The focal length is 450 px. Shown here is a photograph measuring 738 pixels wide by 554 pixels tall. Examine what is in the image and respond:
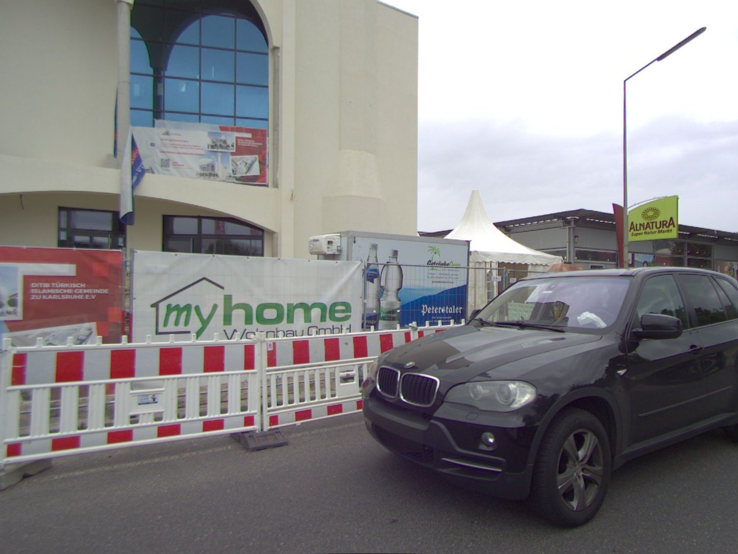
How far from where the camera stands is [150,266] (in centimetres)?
589

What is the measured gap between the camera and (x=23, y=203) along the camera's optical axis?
1233 centimetres

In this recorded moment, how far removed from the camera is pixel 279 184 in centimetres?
1411

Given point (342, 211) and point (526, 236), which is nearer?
point (342, 211)

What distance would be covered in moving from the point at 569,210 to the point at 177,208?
55.7 feet

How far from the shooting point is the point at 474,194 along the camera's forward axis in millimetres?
19799

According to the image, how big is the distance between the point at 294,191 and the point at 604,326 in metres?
12.7

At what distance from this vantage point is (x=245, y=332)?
21.5ft

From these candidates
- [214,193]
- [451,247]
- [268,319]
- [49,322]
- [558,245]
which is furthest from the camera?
[558,245]

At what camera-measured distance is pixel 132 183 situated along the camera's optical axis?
12.3 m

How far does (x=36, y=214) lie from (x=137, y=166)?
3073 millimetres

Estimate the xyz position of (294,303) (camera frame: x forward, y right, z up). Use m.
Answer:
(6.95, -1.13, -0.39)

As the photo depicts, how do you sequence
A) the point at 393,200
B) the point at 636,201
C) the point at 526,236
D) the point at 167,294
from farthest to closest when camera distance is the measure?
the point at 526,236, the point at 636,201, the point at 393,200, the point at 167,294

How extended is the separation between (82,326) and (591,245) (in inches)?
912

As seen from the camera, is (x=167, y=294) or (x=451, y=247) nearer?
(x=167, y=294)

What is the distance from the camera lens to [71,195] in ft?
42.4

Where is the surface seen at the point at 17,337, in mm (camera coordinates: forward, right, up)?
(5158, -3962, -657)

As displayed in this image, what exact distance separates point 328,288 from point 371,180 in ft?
31.3

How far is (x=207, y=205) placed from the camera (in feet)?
44.2

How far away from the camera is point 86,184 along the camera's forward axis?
11706mm

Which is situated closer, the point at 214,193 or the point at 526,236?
the point at 214,193

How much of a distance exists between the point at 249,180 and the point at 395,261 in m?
7.31

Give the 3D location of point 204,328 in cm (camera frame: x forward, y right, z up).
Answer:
(620, -224, -68)
